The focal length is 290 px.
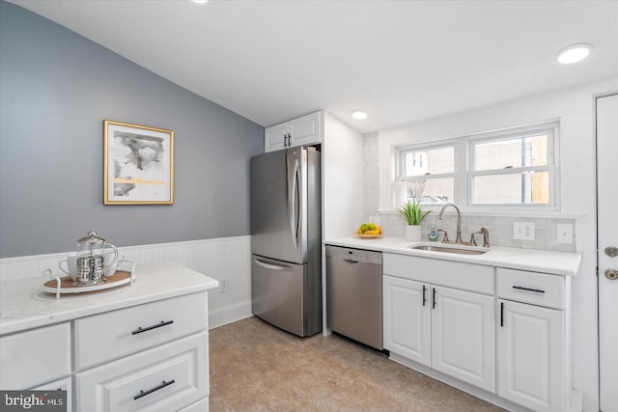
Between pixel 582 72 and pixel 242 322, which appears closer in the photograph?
pixel 582 72

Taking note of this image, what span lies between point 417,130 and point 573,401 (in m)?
2.21

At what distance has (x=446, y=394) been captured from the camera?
188 cm

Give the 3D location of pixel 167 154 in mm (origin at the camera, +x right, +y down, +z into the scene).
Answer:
(-1292, -467, 2625)

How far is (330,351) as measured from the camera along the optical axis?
2.43m

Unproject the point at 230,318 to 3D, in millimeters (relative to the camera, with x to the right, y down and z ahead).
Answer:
(-835, 1198, 3049)

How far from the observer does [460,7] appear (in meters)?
1.47

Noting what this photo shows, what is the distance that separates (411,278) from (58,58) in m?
3.07

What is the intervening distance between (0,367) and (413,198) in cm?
291

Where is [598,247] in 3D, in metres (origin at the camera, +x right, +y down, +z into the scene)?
(1.83, 0.26, 1.82)

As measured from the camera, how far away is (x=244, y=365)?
7.35 feet

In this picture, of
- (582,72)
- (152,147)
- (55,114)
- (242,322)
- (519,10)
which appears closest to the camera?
(519,10)

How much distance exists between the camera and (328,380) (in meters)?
2.03

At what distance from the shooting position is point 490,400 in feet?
5.91

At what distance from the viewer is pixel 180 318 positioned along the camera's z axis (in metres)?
1.31

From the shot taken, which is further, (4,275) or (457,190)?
(457,190)

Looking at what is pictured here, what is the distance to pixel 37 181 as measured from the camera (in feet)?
6.70

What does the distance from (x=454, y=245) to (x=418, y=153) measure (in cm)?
98

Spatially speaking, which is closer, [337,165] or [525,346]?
[525,346]

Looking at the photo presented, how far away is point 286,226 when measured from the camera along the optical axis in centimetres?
272

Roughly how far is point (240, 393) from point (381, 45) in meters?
2.45

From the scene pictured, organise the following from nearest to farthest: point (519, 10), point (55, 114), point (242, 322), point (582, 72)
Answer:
point (519, 10), point (582, 72), point (55, 114), point (242, 322)

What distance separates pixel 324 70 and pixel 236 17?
2.31 feet
